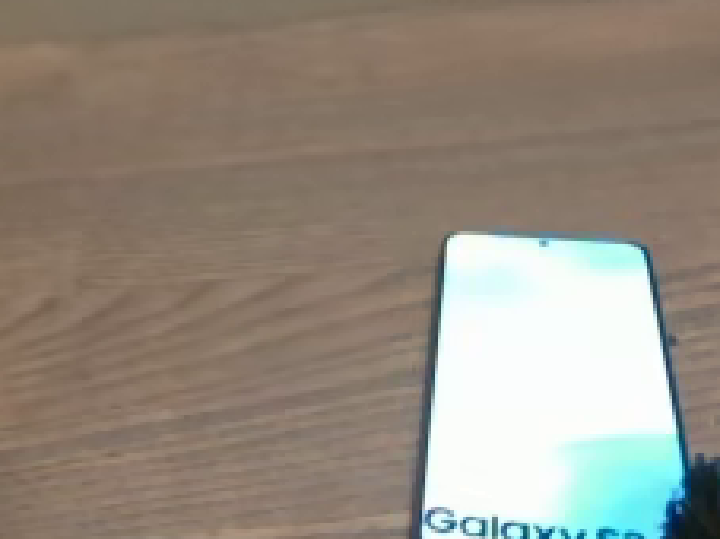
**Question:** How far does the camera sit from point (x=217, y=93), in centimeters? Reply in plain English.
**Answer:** The distance from the camera to point (x=217, y=93) is 53.6 cm.

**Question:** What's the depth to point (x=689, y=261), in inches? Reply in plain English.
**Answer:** Seen from the camera, point (x=689, y=261) lies at a depth of 16.6 in.

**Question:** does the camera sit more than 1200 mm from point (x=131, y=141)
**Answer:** No.

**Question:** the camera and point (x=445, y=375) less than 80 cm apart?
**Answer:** Yes.

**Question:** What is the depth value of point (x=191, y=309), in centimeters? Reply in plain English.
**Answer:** From the viewpoint of this photo, point (x=191, y=309) is 39.1 cm away.

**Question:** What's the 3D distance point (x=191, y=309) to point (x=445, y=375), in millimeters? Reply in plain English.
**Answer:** The actual distance between point (x=191, y=309) and point (x=445, y=375) is close to 100 mm.

